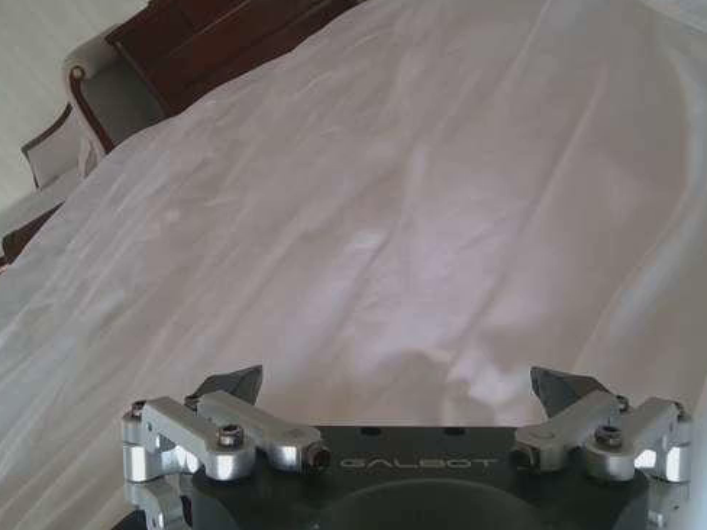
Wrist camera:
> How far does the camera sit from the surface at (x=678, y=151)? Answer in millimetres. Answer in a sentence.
The estimated depth of the surface at (x=678, y=151) from the camera is 354 millimetres.
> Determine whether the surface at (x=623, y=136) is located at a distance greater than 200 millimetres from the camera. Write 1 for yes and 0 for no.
1
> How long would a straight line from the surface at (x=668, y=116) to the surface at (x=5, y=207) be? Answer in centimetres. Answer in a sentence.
The segment joining the surface at (x=668, y=116) and the surface at (x=5, y=207) has a length of 436.3 centimetres.
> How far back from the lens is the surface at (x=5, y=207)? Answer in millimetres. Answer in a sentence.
Relative to the camera, the surface at (x=5, y=207) sits at a depth of 3887 millimetres.
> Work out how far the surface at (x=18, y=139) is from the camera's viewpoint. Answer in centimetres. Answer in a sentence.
The camera is separated from the surface at (x=18, y=139) by 362.3 centimetres.
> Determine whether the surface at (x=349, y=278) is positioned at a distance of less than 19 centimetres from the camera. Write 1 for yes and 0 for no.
0
